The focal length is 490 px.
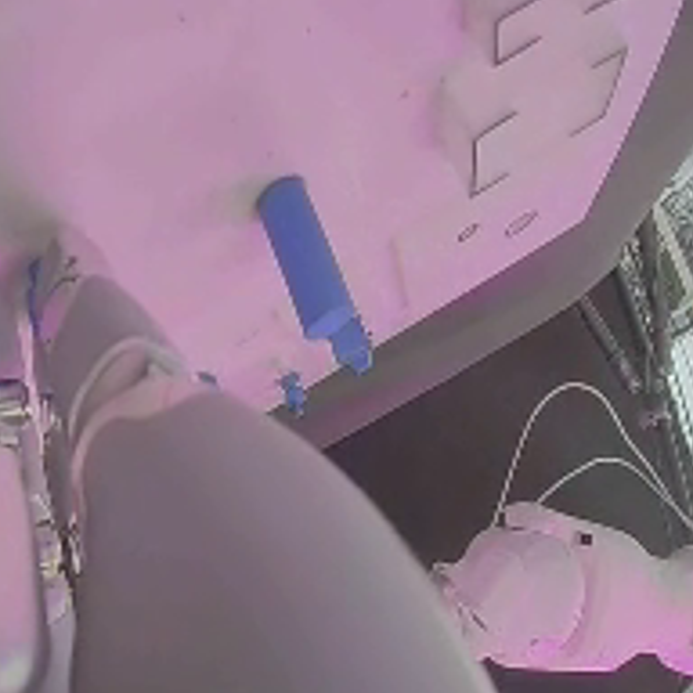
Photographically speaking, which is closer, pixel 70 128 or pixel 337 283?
pixel 70 128

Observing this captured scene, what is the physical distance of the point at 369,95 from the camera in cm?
15.7

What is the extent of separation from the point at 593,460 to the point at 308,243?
0.81 m

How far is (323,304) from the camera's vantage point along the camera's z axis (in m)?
0.14

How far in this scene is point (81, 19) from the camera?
83 mm

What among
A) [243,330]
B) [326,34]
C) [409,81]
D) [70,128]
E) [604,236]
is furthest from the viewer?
[604,236]

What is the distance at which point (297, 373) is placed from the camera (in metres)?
0.32

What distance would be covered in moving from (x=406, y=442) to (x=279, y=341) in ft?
1.82

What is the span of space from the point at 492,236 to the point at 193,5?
0.793ft

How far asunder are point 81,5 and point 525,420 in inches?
32.78

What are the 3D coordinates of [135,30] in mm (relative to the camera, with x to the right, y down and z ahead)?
(-42, -57, 94)

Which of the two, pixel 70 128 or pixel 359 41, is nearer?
pixel 70 128

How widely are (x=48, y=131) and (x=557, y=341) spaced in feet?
2.83

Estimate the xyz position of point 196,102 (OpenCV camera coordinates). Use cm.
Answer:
(-3.6, -5.2, 12.0)

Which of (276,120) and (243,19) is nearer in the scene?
(243,19)

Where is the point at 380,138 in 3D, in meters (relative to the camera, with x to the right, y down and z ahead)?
(0.014, -0.060, 0.178)

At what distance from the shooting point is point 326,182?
18.3cm

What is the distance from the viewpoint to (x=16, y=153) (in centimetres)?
9.5

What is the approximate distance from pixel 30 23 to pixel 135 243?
0.08 m

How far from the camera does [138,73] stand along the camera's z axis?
0.336ft

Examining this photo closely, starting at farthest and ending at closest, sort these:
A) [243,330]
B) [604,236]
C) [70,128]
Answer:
[604,236], [243,330], [70,128]

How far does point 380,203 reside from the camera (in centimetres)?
21.6

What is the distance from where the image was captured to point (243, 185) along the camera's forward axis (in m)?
0.16
